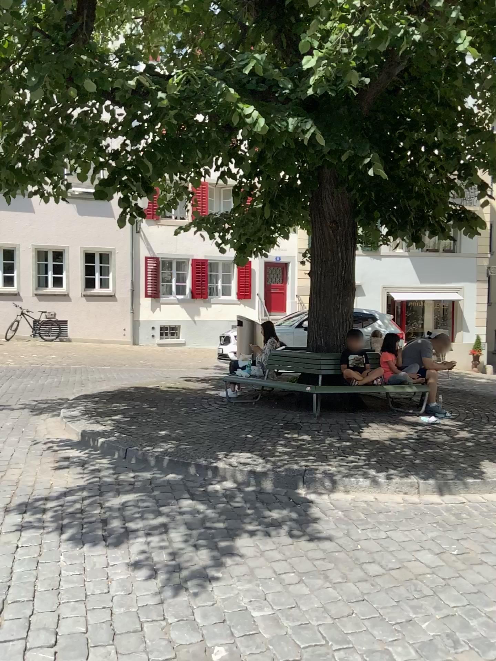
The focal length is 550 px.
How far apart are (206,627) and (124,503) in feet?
5.07

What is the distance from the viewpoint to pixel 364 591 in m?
2.74

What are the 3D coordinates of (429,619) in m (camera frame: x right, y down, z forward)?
(0.83, 1.34, 2.53)

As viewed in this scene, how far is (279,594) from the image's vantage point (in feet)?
8.89

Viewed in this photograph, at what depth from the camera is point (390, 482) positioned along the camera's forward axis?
423 centimetres

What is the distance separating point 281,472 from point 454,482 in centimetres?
132

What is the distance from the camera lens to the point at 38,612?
8.28 feet

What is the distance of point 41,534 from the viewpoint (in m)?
3.34

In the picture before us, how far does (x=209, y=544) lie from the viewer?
126 inches

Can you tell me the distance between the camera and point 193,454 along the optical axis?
4.92 m

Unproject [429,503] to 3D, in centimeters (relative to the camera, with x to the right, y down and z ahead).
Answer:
(125, 121, 382)

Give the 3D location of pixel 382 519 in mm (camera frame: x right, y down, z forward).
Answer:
(869, 1243, 3596)

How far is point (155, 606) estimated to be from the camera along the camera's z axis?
8.44 feet

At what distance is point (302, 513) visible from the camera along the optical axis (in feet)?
12.1
